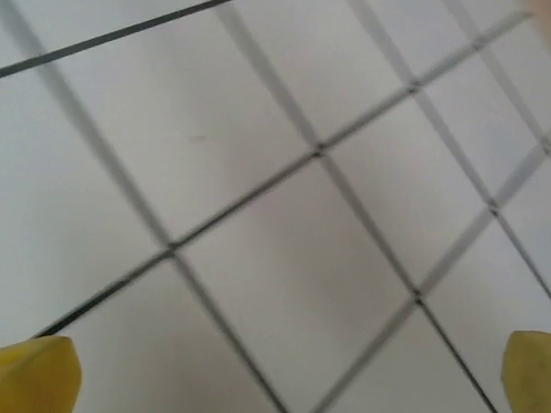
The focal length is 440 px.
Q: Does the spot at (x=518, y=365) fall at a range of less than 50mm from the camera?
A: no
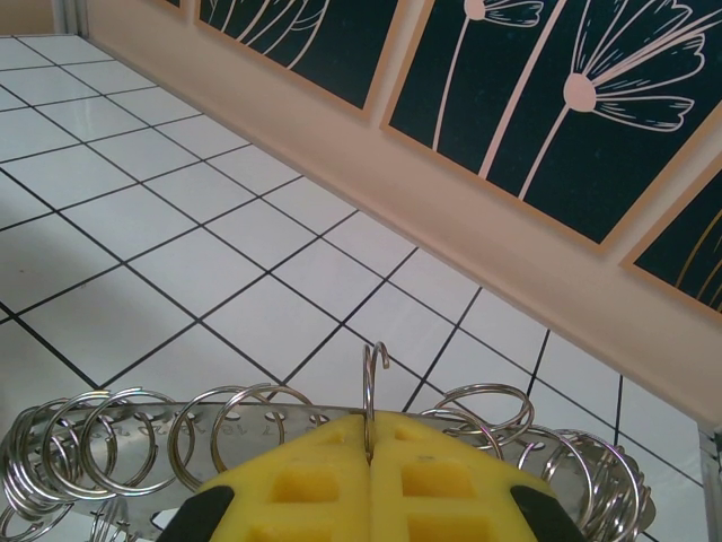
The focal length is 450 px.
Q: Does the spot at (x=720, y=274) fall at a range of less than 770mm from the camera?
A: yes
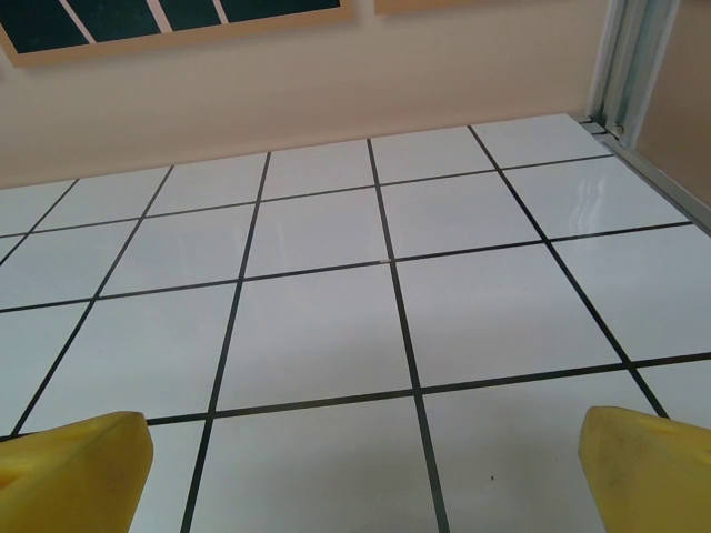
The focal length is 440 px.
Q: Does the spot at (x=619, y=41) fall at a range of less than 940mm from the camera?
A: yes
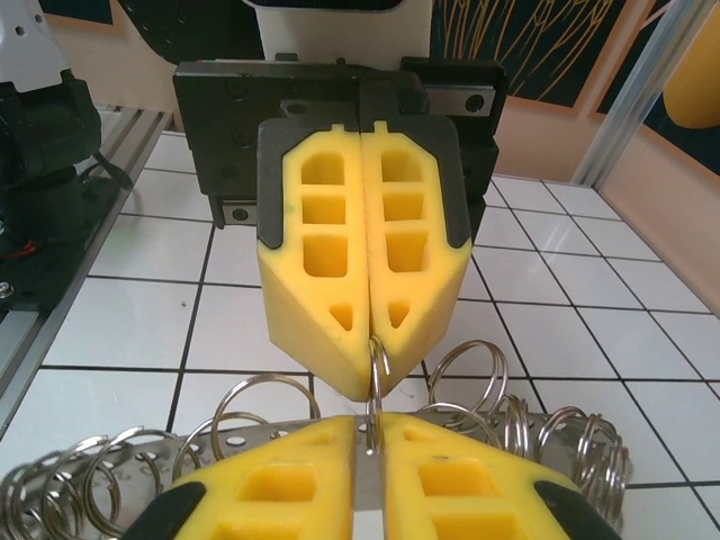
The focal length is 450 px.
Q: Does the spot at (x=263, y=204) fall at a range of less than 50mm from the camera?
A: no
